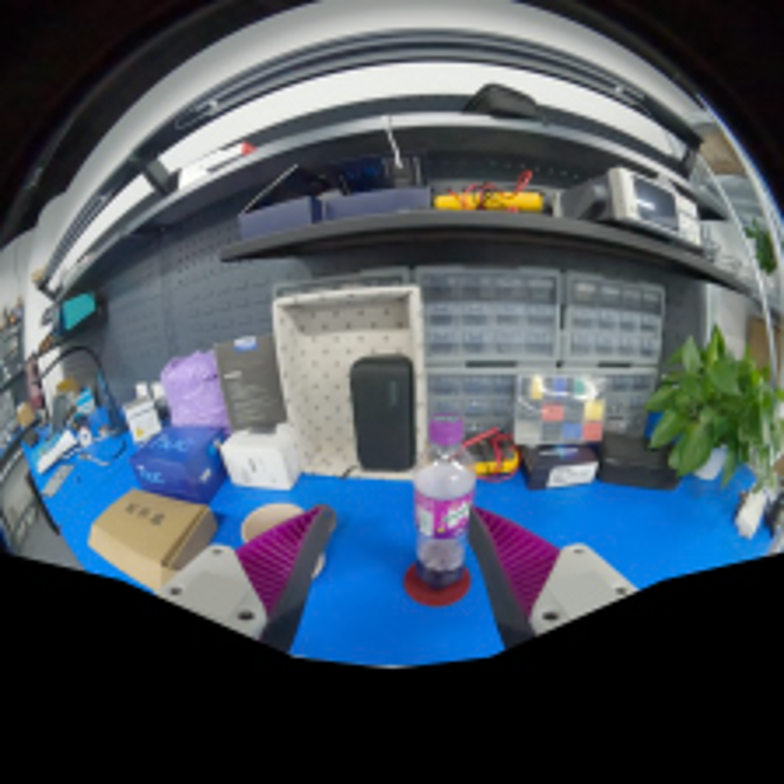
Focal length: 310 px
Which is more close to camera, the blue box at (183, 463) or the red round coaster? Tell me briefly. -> Closer: the red round coaster
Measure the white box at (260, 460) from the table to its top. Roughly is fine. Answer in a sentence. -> I'd say 0.09 m.
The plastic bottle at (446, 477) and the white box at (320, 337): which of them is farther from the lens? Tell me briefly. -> The white box, by depth.
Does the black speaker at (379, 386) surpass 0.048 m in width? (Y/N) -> Y
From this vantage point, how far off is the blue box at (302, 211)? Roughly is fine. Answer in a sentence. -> It's about 0.42 m away.
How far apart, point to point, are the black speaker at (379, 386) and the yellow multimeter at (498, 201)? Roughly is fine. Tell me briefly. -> Looks like 0.36 m.
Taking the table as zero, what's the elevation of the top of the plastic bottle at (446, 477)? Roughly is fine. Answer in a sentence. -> It reaches 0.24 m.
